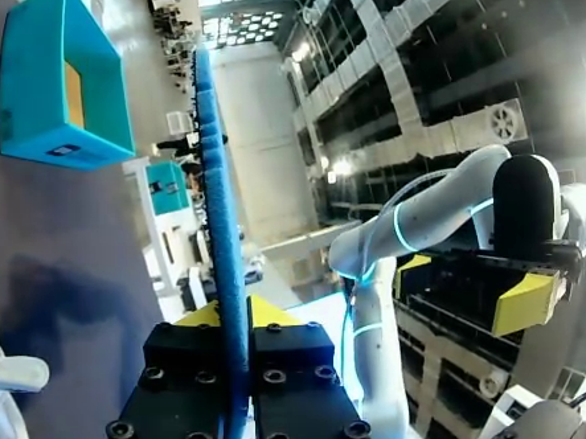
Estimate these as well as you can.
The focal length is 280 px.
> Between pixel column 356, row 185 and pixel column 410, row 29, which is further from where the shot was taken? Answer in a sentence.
Of pixel column 410, row 29 and pixel column 356, row 185, the camera is farther from pixel column 356, row 185.
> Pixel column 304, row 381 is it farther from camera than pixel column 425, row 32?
No.
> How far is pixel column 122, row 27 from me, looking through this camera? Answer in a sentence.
Along the camera's viewing axis, pixel column 122, row 27 is 11.1ft out.
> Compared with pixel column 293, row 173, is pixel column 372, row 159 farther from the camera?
No.
